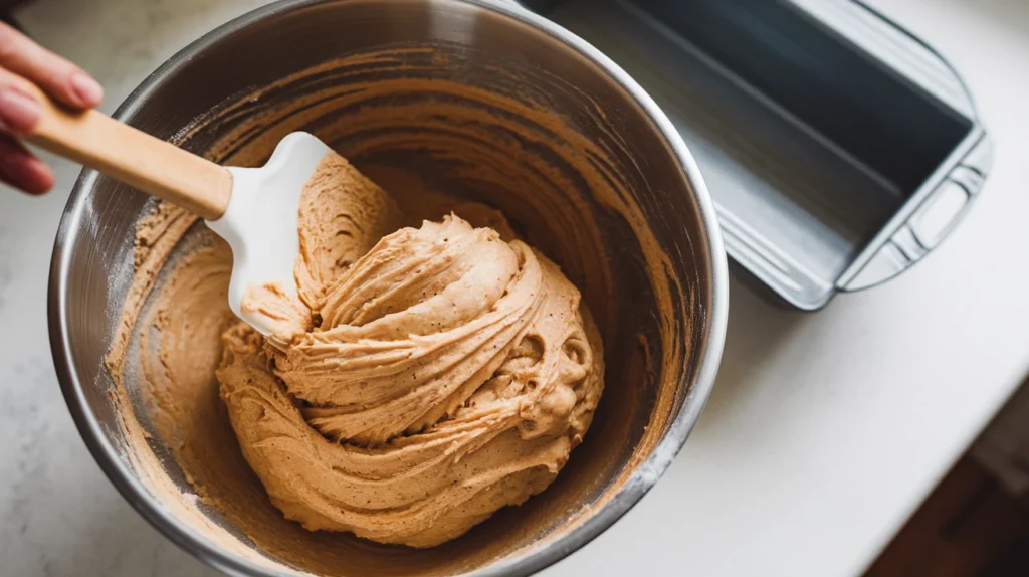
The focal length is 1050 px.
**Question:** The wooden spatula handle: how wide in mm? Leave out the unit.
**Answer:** 17

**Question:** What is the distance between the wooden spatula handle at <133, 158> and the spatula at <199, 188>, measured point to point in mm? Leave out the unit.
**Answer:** 30

